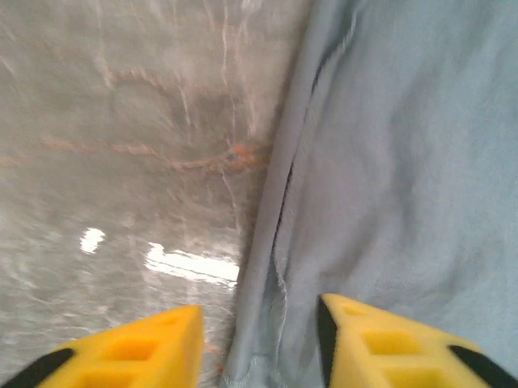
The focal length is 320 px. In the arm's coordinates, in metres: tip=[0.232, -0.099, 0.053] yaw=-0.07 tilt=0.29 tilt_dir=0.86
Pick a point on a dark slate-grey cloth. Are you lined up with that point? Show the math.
Dark slate-grey cloth: pixel (389, 209)
Where the gripper would land: (241, 253)
Error right in the image ≈ 0.067 m
Error up in the image ≈ 0.016 m
Image right, in the arm's axes = (cos(yaw), sin(yaw)) = (cos(-0.07), sin(-0.07)) = (0.998, -0.070)
Image up, in the arm's axes = (-sin(yaw), cos(yaw)) = (0.070, 0.998)
Move = error right · image right + error up · image up = 0.067 · (0.998, -0.070) + 0.016 · (0.070, 0.998) = (0.068, 0.011) m
Goal = tip + move = (0.232, -0.099) + (0.068, 0.011) = (0.300, -0.088) m
Length of the move = √(0.068² + 0.011²) = 0.069 m
Lined up (within 0.02 m)? 0.069 ≥ 0.02, so no
